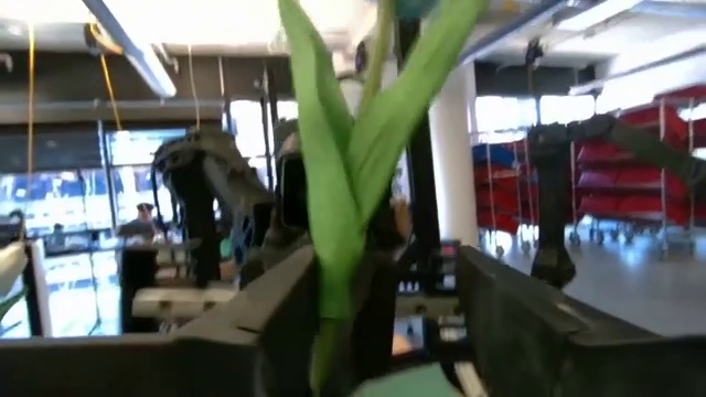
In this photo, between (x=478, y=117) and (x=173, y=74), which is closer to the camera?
(x=173, y=74)

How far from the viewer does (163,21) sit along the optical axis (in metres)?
3.13

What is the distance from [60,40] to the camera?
3.50 meters

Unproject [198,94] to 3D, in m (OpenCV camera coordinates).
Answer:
(-1.732, -1.174, 3.881)

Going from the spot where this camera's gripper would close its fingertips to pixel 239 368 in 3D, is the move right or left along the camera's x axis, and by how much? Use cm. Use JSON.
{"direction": "left", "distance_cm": 2.6}

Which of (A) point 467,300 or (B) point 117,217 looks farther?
(B) point 117,217

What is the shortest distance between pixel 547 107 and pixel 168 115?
4.90m

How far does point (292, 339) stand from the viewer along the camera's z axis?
7.4cm

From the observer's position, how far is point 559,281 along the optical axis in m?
0.64

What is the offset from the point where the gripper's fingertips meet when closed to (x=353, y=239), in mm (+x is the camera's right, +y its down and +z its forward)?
(-11, -9, -12)

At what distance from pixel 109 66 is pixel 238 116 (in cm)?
148.0

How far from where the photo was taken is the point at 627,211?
4.09 m

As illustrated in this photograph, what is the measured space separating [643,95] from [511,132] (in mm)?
1761

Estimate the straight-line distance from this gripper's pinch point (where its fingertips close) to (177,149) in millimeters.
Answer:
386

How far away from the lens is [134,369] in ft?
0.12

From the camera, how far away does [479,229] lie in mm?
4526

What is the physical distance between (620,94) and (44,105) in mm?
6967

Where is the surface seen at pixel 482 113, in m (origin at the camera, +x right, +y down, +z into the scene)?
(1.708, -1.204, 4.833)

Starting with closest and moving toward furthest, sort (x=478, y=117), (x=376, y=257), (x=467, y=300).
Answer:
(x=467, y=300) → (x=376, y=257) → (x=478, y=117)

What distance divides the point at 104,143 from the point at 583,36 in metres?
5.81

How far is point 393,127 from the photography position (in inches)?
3.89

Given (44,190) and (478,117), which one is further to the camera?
(478,117)

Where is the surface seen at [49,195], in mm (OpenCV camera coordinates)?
(-3122, -62, 3587)

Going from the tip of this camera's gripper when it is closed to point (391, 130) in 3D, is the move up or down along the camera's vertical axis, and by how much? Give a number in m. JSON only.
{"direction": "up", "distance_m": 0.039}

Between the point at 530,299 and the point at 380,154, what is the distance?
52 millimetres

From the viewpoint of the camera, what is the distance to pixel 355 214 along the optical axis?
3.84 inches

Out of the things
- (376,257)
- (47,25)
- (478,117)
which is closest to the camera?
(376,257)
